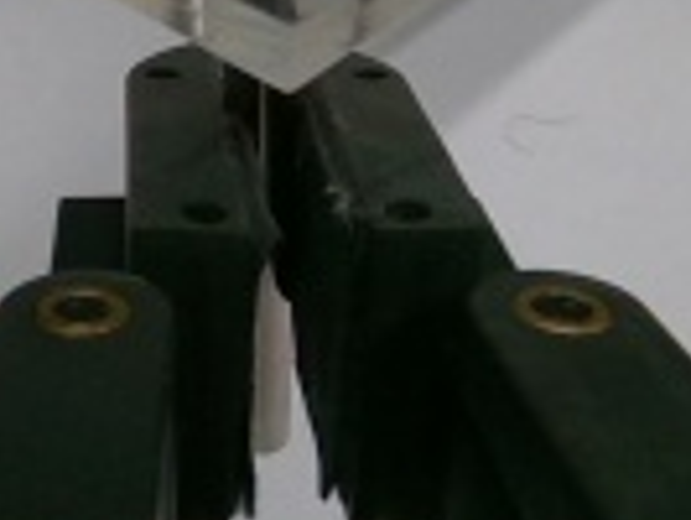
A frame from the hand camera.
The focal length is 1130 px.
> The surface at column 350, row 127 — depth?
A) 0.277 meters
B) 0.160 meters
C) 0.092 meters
C
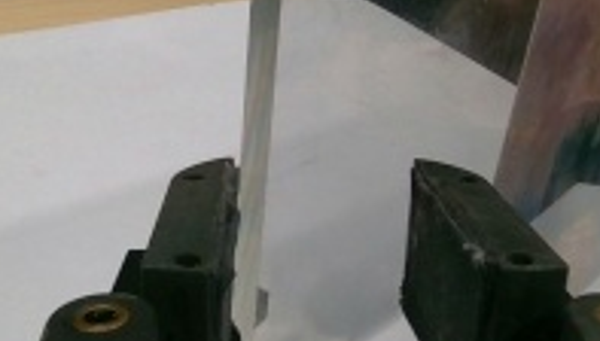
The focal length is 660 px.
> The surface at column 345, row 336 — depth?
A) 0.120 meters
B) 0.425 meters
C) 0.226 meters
A
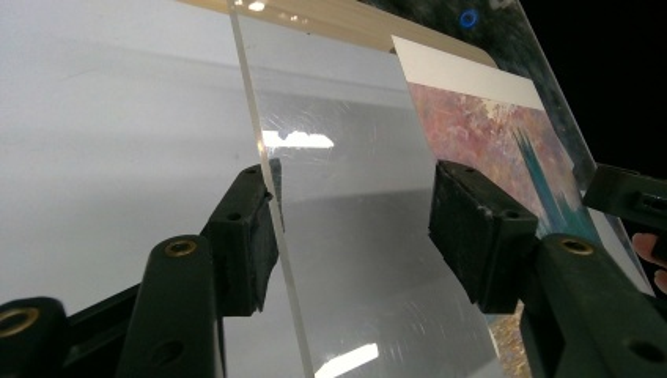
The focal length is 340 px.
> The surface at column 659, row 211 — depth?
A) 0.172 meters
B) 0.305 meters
A
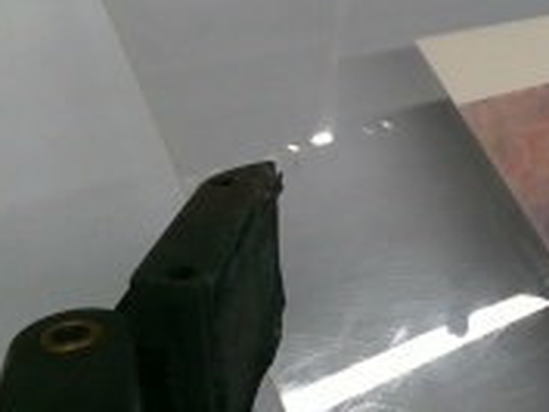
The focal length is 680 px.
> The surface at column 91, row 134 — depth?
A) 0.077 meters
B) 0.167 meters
B
